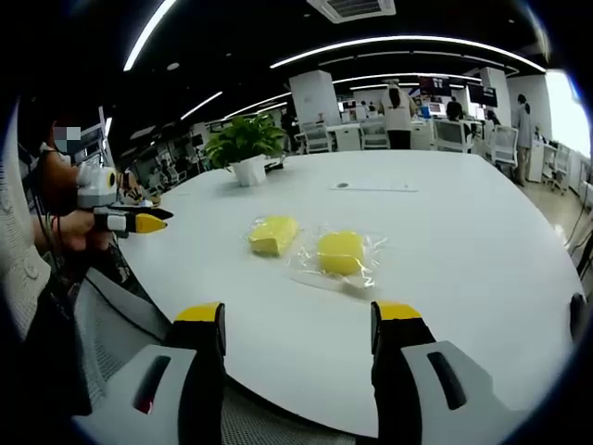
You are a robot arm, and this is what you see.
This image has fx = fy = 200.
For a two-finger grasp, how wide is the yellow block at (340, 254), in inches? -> about 3 inches
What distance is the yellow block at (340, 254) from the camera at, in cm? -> about 29 centimeters
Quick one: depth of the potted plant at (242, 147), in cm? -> about 78 centimeters
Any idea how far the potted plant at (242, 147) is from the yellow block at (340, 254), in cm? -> about 68 centimeters
